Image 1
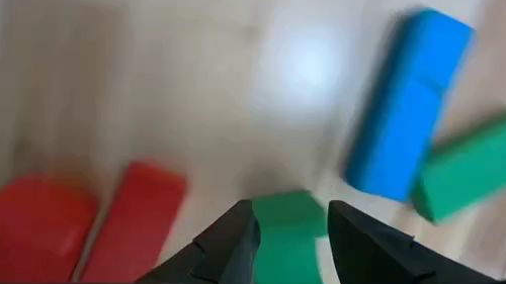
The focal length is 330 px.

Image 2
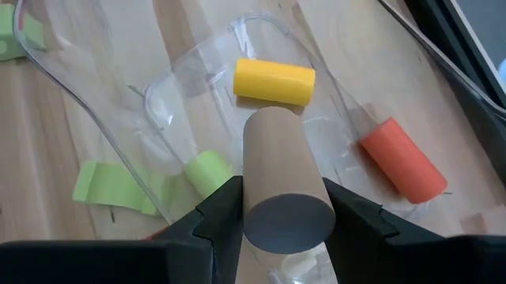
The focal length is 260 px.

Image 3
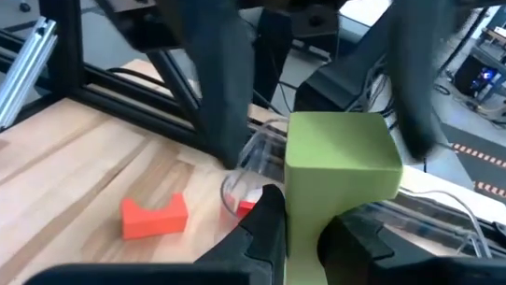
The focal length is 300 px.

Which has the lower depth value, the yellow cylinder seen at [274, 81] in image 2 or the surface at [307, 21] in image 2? From the camera's viewpoint, the closer of the yellow cylinder seen at [274, 81] in image 2 and the surface at [307, 21] in image 2 is the yellow cylinder seen at [274, 81] in image 2.
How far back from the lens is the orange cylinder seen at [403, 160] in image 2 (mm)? The orange cylinder seen at [403, 160] in image 2 lies at roughly 180 millimetres from the camera.
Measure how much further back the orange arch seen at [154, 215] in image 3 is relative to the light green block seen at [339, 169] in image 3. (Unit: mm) From the camera, the orange arch seen at [154, 215] in image 3 is more distant than the light green block seen at [339, 169] in image 3 by 226 millimetres.
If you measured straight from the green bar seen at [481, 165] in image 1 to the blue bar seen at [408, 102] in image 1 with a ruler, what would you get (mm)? In the real scene, the green bar seen at [481, 165] in image 1 and the blue bar seen at [408, 102] in image 1 are separated by 47 millimetres, point to point.
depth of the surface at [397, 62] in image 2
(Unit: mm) The depth of the surface at [397, 62] in image 2 is 232 millimetres.
